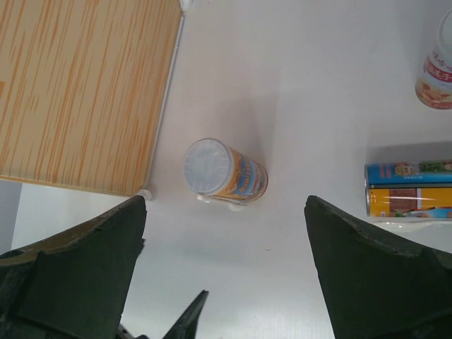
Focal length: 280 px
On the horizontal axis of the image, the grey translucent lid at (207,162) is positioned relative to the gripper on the left.
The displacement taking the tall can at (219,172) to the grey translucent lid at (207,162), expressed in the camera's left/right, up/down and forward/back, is 0.013 m left, 0.012 m up and 0.008 m forward.
